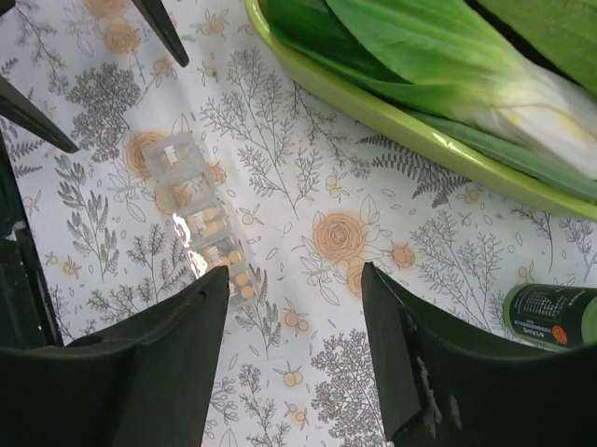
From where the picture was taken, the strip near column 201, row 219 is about 291 millimeters away.
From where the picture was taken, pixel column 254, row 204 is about 304 millimeters away.
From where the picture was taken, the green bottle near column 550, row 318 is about 252 millimeters away.
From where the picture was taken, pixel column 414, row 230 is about 310 millimeters away.
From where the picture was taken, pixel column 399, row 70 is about 202 millimeters away.
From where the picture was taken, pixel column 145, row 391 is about 70 millimeters away.
